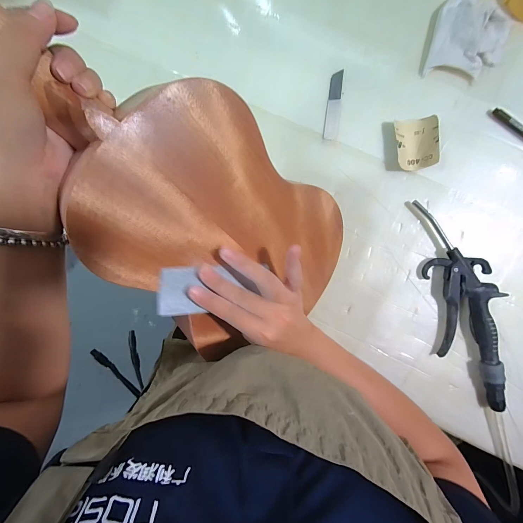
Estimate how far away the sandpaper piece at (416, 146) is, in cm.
40.3
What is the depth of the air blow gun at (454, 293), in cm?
40.2
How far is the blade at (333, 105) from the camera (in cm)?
42.4
